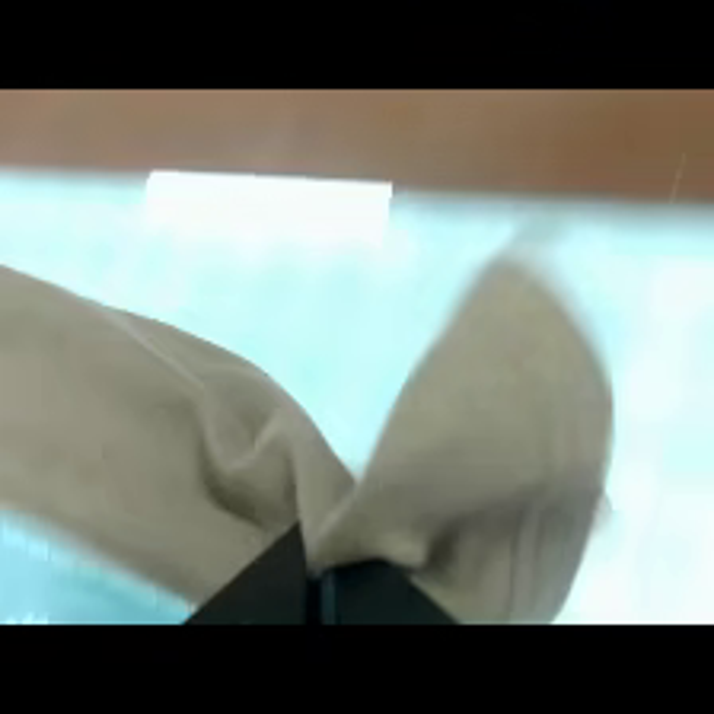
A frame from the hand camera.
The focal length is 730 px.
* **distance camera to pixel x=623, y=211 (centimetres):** 61.7
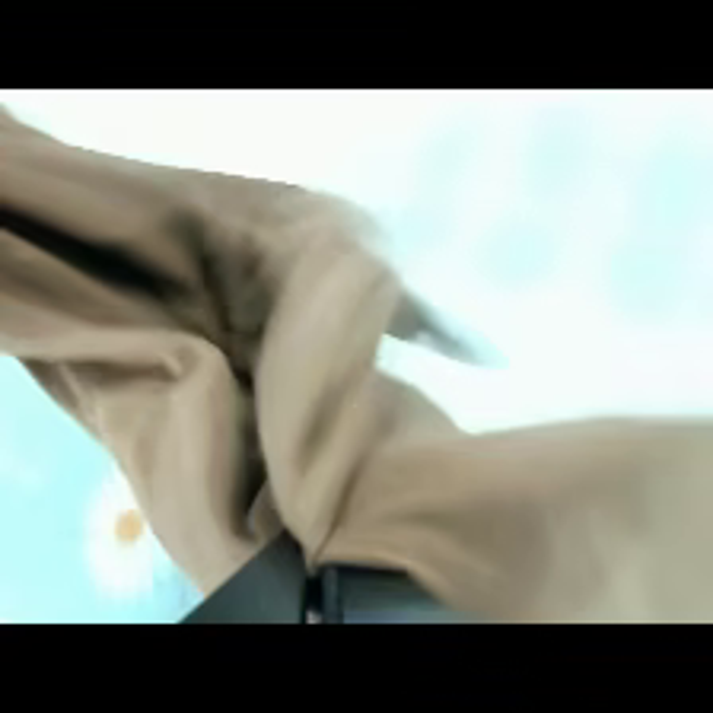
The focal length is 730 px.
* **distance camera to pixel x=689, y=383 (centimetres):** 42.8
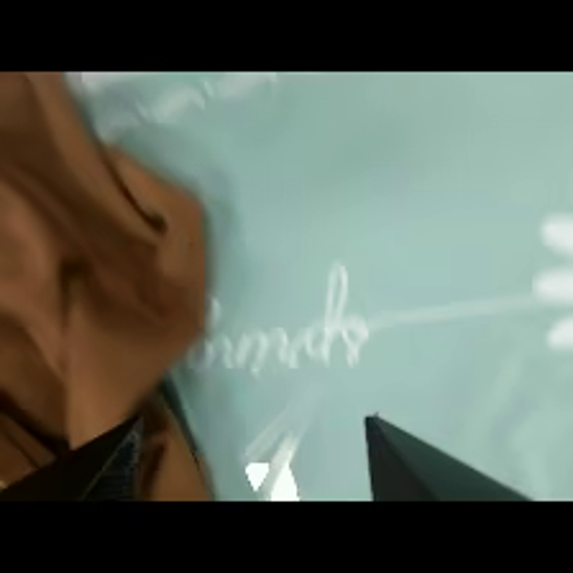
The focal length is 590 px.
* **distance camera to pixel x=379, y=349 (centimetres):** 25.7
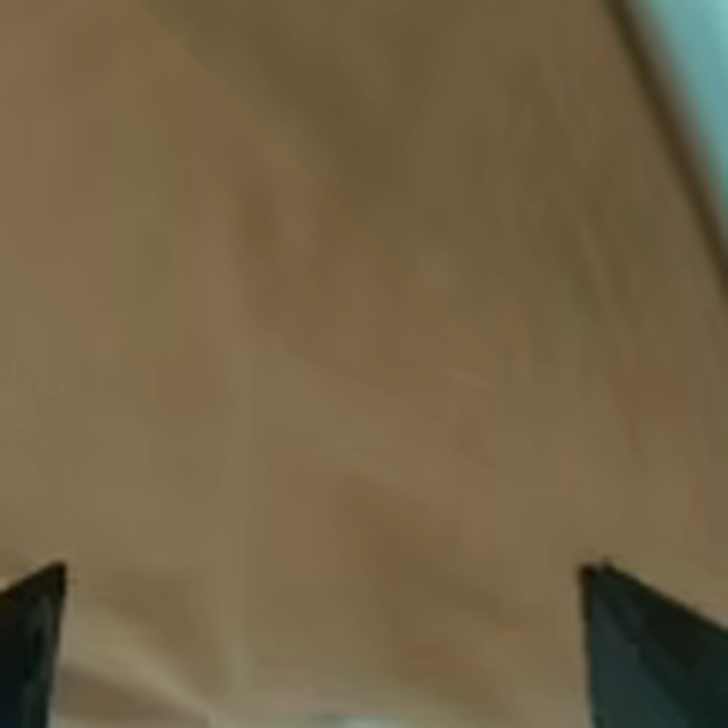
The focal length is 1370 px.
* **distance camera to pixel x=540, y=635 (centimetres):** 25.6
